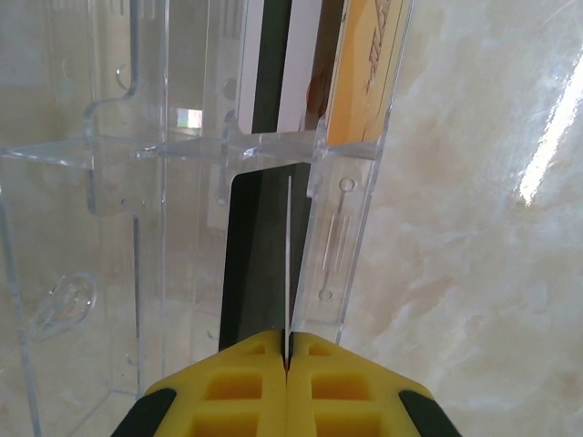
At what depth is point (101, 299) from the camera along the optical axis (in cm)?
20.8

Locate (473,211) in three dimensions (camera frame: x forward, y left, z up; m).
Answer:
(0.171, -0.090, 0.005)

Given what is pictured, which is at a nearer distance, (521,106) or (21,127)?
(521,106)

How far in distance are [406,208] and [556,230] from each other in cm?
7.3

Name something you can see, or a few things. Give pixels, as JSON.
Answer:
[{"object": "dark card", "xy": [257, 265]}, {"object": "orange-yellow card", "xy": [370, 73]}, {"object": "clear plastic tray", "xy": [91, 228]}]

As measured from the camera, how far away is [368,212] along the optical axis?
17.6 centimetres

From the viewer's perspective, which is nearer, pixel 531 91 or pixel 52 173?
pixel 531 91

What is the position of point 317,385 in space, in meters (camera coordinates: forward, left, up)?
(0.071, -0.006, -0.033)

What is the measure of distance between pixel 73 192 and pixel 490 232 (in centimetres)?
21.3

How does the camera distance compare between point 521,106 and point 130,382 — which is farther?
point 130,382

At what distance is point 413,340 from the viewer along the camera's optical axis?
199 millimetres

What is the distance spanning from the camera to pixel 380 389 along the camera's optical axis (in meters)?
0.064

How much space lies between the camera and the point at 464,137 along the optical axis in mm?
160

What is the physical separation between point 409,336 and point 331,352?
138mm

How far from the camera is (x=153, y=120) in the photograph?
16.9cm

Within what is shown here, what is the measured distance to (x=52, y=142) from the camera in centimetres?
17.7

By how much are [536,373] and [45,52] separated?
30.3 centimetres

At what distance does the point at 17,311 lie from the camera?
21.7cm
